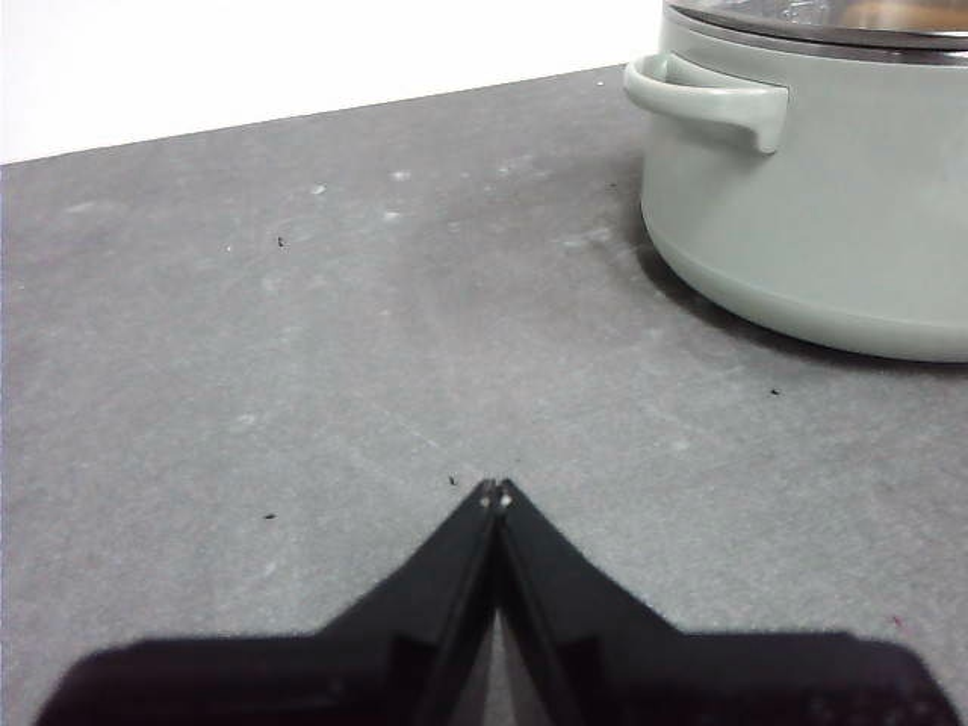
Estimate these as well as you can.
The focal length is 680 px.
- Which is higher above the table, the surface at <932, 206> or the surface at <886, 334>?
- the surface at <932, 206>
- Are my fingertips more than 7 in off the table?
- nope
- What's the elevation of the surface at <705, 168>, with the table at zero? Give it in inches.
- about 3.3 in
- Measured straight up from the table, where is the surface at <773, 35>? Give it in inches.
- about 5.5 in
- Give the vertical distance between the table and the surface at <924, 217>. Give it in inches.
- about 3.2 in
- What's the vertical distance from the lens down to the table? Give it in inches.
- about 8.0 in
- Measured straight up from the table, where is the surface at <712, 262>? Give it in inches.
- about 1.5 in
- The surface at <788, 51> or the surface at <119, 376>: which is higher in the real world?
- the surface at <788, 51>
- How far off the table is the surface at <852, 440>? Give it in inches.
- about 0.0 in
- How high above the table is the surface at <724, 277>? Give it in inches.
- about 1.3 in
